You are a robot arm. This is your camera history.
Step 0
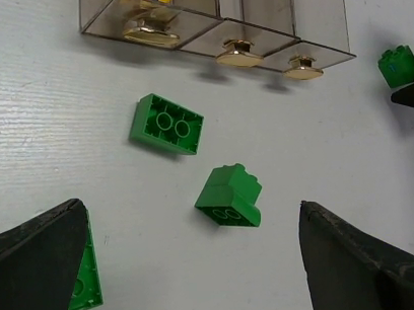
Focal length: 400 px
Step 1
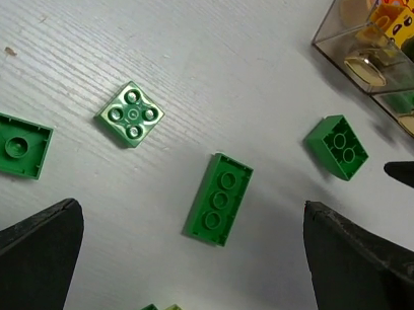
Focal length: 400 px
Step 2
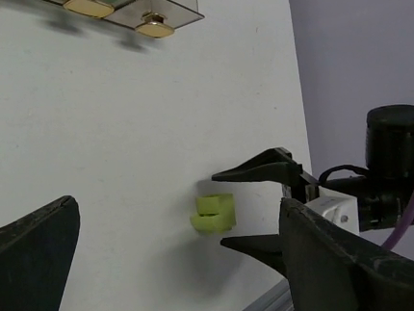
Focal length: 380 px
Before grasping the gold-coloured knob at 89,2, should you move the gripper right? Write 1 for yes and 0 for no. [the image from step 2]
0
